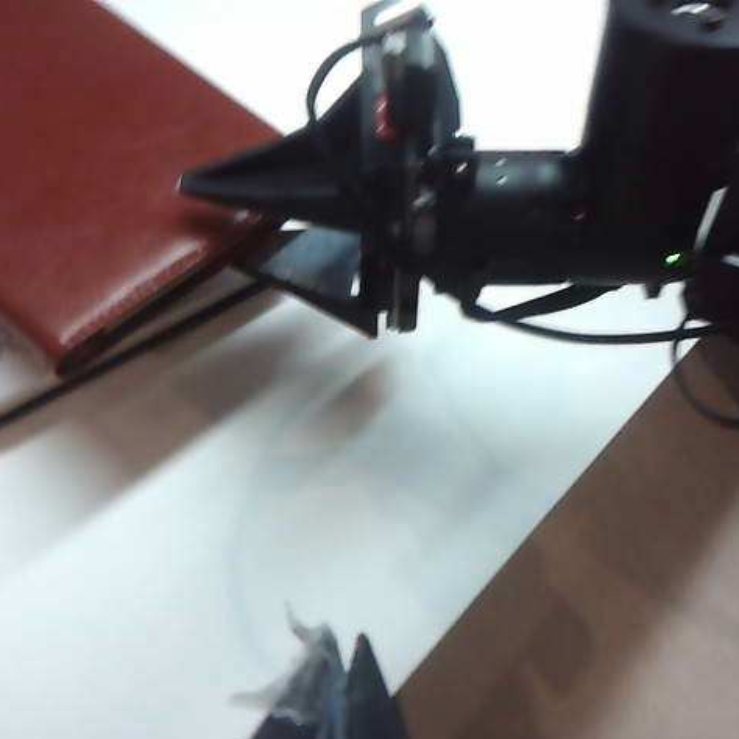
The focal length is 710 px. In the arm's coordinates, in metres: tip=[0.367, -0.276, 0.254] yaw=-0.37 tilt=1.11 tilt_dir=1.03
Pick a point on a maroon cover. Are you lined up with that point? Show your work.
Maroon cover: pixel (50, 128)
Going straight down, the gripper lands: below the image
Offset right in the image ≈ -0.110 m
Offset up in the image ≈ 0.238 m
Image right, in the arm's axes = (cos(yaw), sin(yaw)) = (cos(-0.37), sin(-0.37)) = (0.932, -0.362)
Image up, in the arm's axes = (-sin(yaw), cos(yaw)) = (0.362, 0.932)
Move = offset right * image right + offset up * image up = -0.110 * (0.932, -0.362) + 0.238 * (0.362, 0.932) = (-0.016, 0.262) m
Goal = tip + move = (0.367, -0.276) + (-0.016, 0.262) = (0.351, -0.014) m
Distance to move = sqrt((-0.016)^2 + 0.262^2) = 0.262 m
Lined up (within 0.02 m)? 0.262 >= 0.02, so no
